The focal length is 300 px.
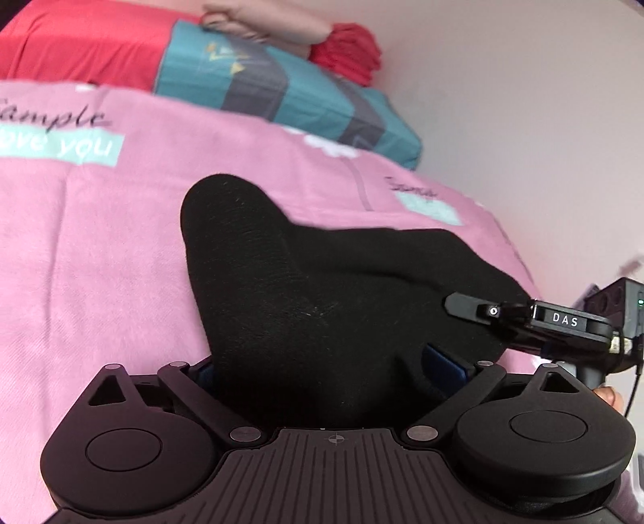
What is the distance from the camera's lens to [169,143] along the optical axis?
25.6 cm

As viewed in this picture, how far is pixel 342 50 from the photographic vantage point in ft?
3.493

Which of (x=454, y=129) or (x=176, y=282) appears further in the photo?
(x=454, y=129)

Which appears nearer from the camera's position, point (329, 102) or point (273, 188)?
point (273, 188)

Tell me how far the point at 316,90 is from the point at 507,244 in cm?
73.1

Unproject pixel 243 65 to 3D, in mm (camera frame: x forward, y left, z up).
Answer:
(634, 242, 553)

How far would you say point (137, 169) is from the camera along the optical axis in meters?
0.220

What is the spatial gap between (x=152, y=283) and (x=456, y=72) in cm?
136.9

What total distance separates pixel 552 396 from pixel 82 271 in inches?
10.05

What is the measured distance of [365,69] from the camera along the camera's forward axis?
46.56 inches

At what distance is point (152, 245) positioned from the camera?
0.200 meters

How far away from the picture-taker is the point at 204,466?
4.7 centimetres

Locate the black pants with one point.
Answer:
(282, 282)

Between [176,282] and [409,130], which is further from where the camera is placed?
[409,130]

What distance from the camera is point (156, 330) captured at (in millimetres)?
169

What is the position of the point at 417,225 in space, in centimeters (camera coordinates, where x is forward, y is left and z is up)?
(45.5, -13.1, 7.4)

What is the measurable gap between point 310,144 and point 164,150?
0.749 ft

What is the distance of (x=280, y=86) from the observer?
71.3cm
